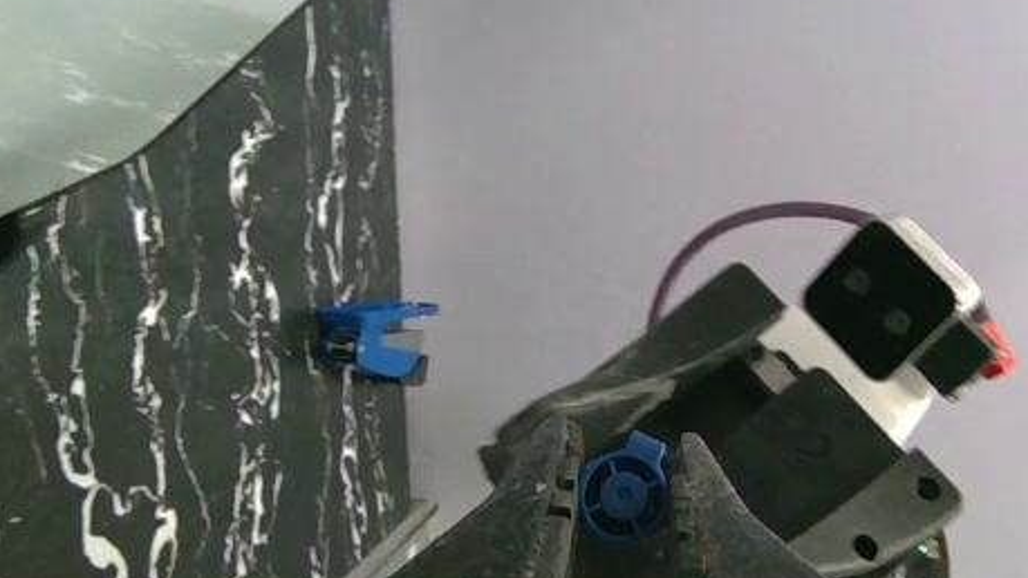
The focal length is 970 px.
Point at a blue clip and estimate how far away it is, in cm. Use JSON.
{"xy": [357, 323], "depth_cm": 61.1}
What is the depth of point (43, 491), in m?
0.363
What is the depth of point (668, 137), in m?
0.756
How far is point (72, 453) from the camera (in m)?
0.378
